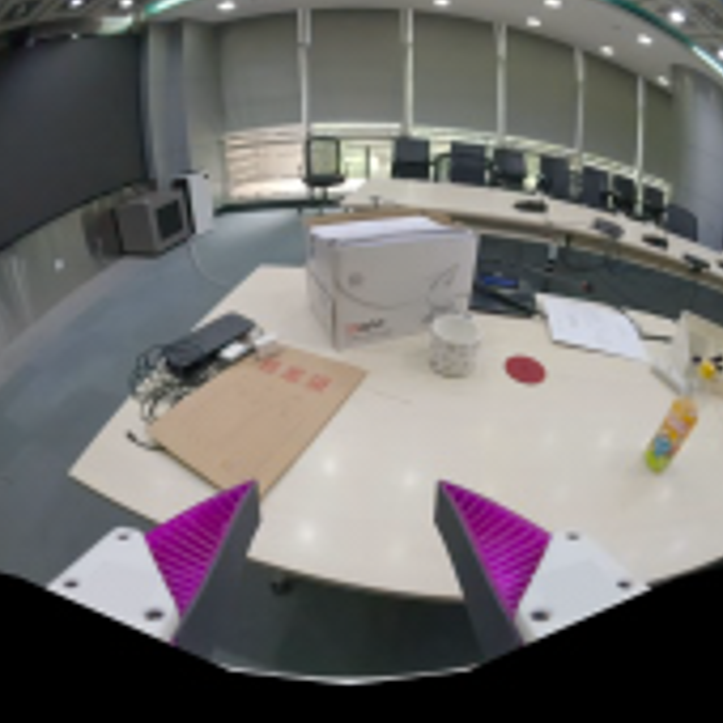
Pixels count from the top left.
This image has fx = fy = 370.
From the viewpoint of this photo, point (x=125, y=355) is 2.009 meters away.
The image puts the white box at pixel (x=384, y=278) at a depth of 0.689 meters.
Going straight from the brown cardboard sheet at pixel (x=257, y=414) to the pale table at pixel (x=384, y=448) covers 0.217 meters.
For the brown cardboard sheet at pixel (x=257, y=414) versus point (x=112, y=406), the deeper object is point (x=112, y=406).
